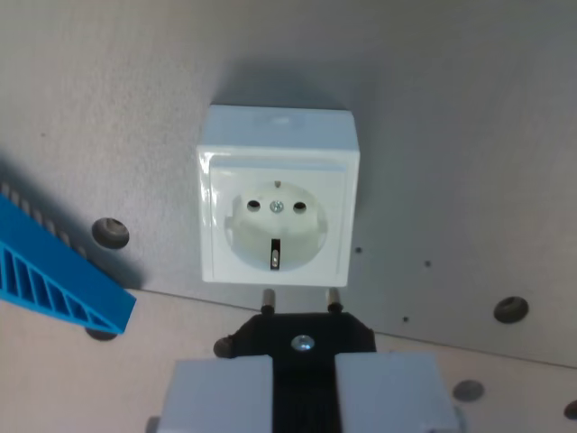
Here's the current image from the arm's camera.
### From where this photo was taken, how far away is point x=529, y=414, in inches?
12.8

### Tell me the distance between the camera and point x=226, y=142. Measure in inches.
8.0

### From the camera's viewpoint, is point x=467, y=233 closer in than point x=248, y=242?
No.

